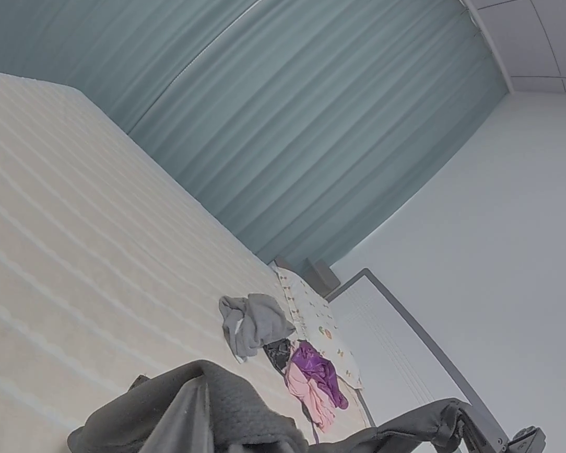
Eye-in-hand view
> Report the depth value at the spot at (356, 285).
The camera is 68.9 inches from the spot at (356, 285).
> How much larger is the depth of the spot at (226, 201) than that of the spot at (262, 302)?
By about 40.0 inches.
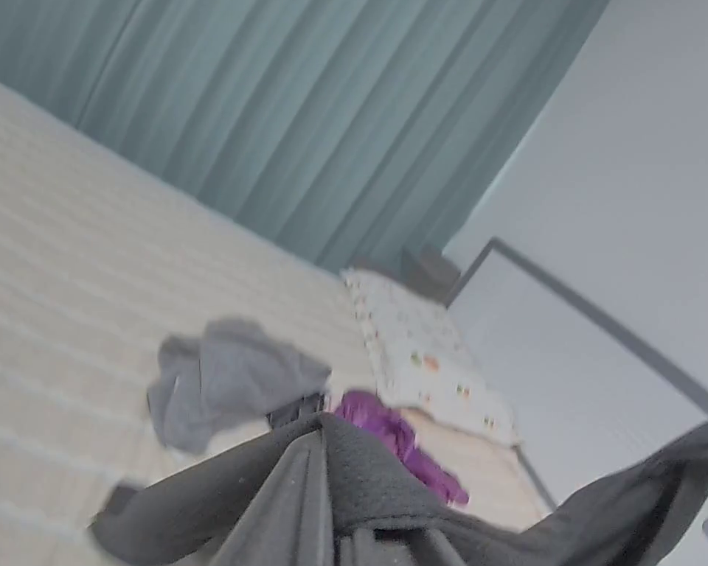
> Report the depth value at the spot at (482, 398).
The camera is 38.0 inches from the spot at (482, 398).
> How much larger is the depth of the spot at (521, 141) than that of the spot at (653, 124)?
By about 24.6 inches.
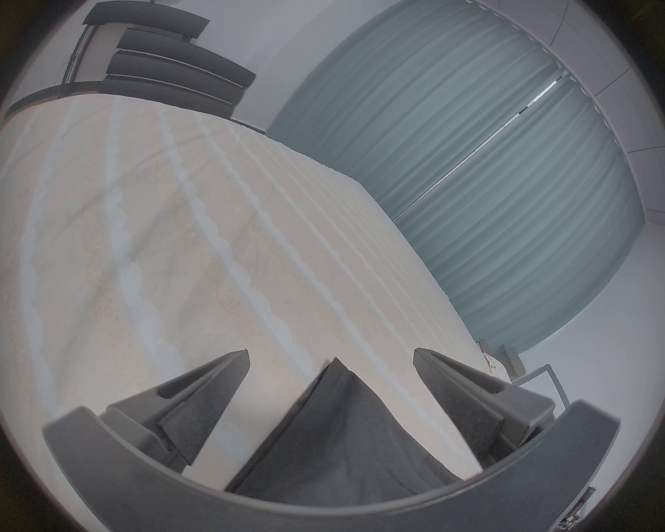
> Report the depth value at the spot at (381, 141).
The camera is 47.1 inches from the spot at (381, 141).
> How much larger is the depth of the spot at (241, 122) than that of the spot at (458, 275)?
By about 7.4 inches.
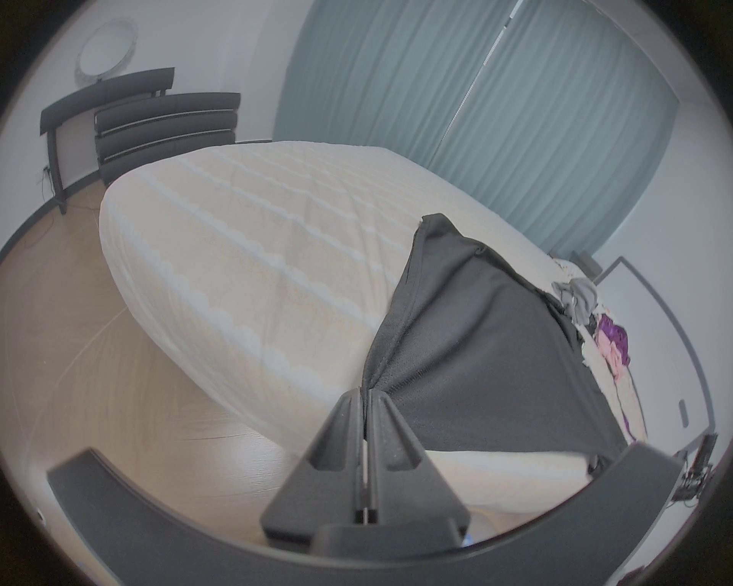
> Report the depth value at the spot at (435, 216).
The camera is 13.7 inches from the spot at (435, 216).
> How much larger is the depth of the spot at (488, 214) than that of the spot at (290, 401)?
By about 31.8 inches.
